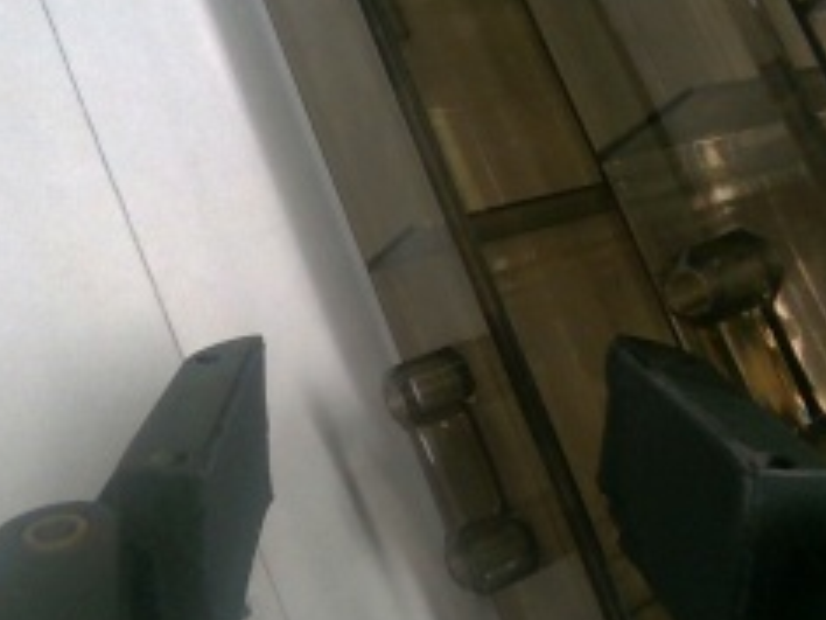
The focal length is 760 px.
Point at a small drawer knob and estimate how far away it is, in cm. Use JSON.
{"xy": [453, 443], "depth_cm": 11.0}
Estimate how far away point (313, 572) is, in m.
0.118
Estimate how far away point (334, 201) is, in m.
0.137
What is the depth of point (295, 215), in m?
0.132
